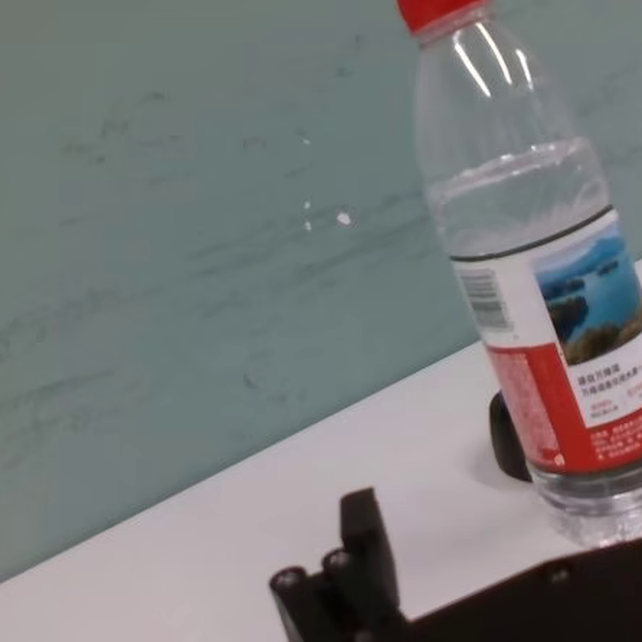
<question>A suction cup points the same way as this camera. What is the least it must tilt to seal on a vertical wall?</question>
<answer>About 12°</answer>
